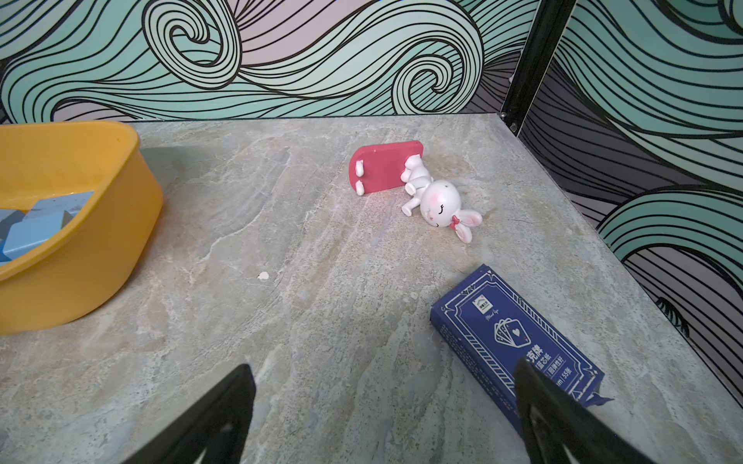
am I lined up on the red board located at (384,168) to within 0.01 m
no

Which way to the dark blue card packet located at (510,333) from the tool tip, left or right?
right

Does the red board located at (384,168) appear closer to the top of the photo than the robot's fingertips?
yes

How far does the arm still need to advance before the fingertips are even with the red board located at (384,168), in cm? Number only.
20.6

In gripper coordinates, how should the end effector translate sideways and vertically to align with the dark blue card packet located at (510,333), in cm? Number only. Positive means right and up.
[8.8, -5.0]

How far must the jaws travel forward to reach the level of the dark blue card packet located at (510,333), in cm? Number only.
6.6

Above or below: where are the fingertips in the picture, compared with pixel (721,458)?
above

